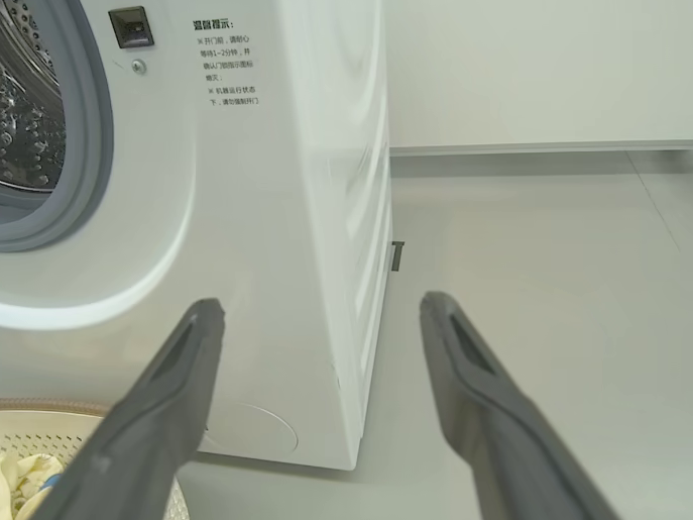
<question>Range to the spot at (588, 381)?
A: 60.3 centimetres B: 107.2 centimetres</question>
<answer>A</answer>
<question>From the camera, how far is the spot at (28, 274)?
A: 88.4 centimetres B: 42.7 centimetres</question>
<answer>B</answer>
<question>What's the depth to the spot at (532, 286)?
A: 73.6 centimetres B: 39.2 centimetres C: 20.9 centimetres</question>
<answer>A</answer>
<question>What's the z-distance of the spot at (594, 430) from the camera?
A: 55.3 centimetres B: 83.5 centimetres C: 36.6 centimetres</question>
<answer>A</answer>
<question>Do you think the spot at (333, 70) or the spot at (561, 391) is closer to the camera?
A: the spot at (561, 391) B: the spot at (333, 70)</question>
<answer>B</answer>
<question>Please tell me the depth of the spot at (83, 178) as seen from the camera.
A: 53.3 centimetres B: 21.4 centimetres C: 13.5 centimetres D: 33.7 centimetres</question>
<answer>D</answer>
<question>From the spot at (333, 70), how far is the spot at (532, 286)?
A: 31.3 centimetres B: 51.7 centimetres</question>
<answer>B</answer>
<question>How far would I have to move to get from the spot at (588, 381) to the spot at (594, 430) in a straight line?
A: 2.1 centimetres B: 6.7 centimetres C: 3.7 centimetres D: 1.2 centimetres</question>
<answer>B</answer>
